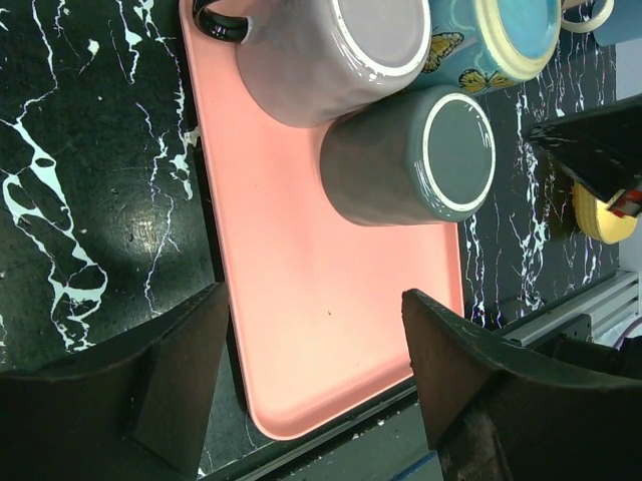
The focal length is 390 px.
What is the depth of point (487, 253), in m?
0.41
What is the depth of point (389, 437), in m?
0.34
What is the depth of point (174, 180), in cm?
22.7
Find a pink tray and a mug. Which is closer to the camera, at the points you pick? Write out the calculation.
Pink tray: at (317, 281), depth ≈ 28.4 cm
Mug: at (397, 165), depth ≈ 23.1 cm
Compare the depths: 23.1 < 28.4
Answer: mug
